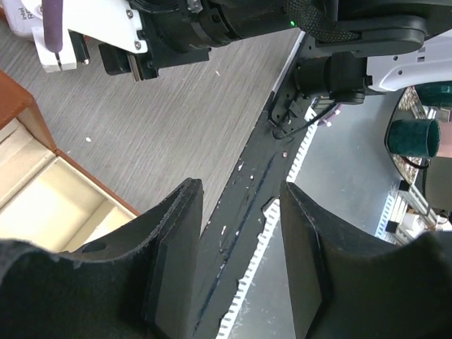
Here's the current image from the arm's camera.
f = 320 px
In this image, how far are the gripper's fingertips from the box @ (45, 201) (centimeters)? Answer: approx. 25.0cm
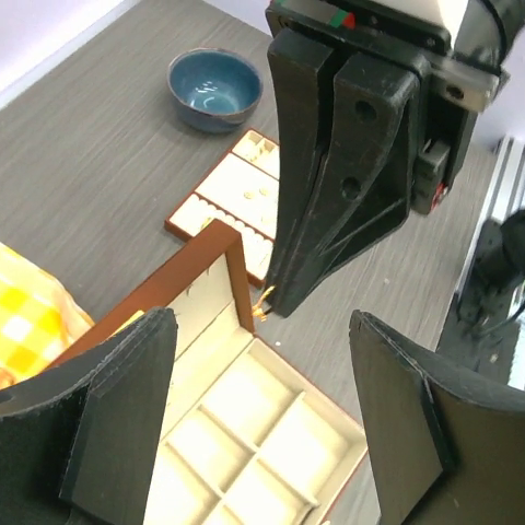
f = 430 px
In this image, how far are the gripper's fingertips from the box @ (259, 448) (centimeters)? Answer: approx. 36.3cm
